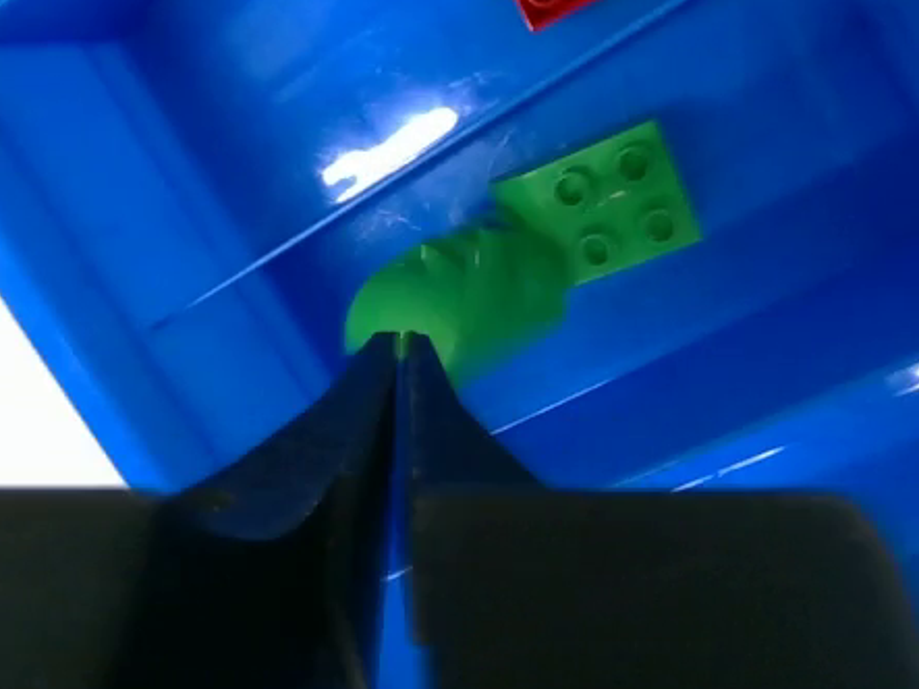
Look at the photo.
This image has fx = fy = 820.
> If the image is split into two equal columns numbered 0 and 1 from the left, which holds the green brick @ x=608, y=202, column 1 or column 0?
column 1
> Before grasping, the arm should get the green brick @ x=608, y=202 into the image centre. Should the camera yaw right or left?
right
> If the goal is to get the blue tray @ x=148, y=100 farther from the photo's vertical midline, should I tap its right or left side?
right
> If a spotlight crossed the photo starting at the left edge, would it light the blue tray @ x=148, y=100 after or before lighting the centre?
before
